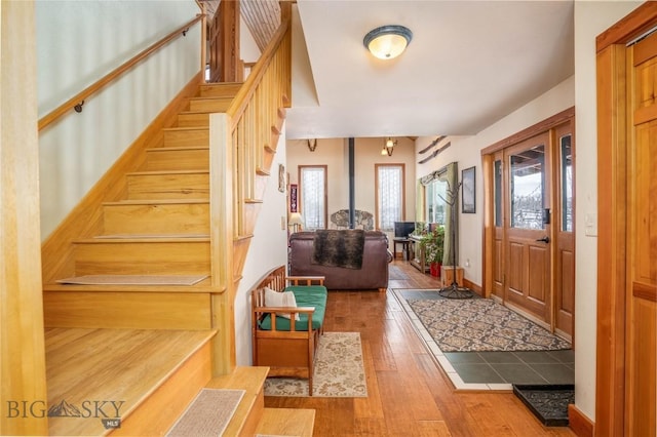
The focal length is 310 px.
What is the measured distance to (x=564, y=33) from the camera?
205 centimetres

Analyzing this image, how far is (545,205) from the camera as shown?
128 inches

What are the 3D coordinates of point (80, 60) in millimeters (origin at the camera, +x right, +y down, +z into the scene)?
(-1468, -939, 1864)

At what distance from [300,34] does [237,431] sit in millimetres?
3315

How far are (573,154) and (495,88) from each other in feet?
2.98

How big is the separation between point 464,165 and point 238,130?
4.47m

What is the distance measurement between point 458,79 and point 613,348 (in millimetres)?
2237

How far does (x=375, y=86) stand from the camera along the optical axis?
9.59 feet

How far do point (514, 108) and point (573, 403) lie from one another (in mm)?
2966

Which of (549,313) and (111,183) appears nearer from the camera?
(111,183)

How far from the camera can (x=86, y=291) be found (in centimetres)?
139

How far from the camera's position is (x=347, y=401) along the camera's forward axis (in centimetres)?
207

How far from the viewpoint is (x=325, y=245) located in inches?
193

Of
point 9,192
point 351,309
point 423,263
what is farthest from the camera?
point 423,263

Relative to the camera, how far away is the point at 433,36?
6.84 feet

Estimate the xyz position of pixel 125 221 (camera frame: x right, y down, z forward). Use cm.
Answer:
(-121, 2, 188)

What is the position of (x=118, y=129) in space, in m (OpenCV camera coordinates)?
(-1.45, -0.61, 2.17)

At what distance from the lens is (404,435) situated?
1748mm

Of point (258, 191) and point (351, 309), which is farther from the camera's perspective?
point (351, 309)

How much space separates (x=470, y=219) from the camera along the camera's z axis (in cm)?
495

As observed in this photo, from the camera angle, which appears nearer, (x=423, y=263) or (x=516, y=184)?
(x=516, y=184)

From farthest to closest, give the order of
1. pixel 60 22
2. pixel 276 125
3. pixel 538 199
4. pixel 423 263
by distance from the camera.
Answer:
pixel 423 263
pixel 538 199
pixel 276 125
pixel 60 22

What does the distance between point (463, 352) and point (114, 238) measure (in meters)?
2.74
